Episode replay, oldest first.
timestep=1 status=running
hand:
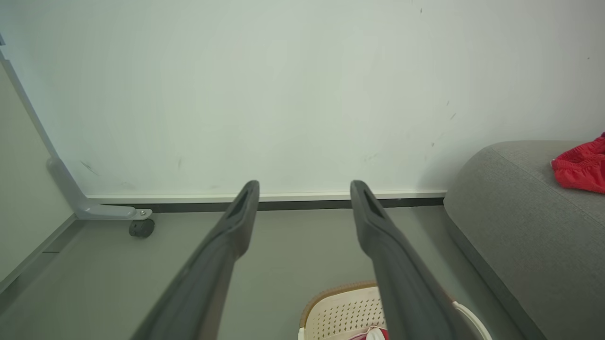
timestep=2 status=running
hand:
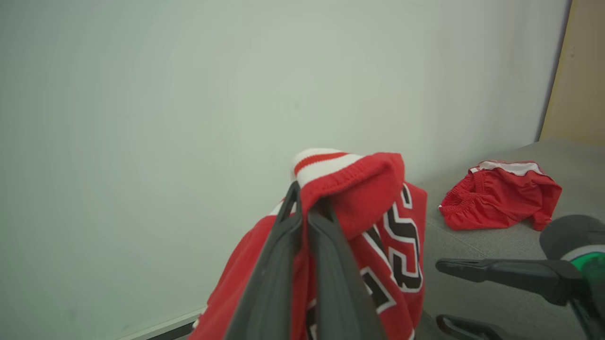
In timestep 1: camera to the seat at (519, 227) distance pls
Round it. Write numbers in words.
Forty-six centimetres
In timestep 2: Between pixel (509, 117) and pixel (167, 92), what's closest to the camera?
Pixel (167, 92)
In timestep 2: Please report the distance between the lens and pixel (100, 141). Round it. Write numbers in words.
Forty-three centimetres
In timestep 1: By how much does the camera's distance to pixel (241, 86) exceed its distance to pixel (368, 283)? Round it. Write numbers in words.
Twelve centimetres
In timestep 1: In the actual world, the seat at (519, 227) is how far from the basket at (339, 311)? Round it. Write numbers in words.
Forty-one centimetres
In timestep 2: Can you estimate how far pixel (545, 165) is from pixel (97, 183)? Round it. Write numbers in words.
One hundred twenty-three centimetres
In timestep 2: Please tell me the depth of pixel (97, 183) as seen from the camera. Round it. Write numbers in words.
Forty-five centimetres
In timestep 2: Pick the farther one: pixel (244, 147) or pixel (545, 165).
Pixel (545, 165)
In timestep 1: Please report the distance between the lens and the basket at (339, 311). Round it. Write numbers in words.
Forty-five centimetres
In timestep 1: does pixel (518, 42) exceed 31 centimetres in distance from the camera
Yes
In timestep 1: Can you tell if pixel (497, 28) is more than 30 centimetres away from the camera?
Yes
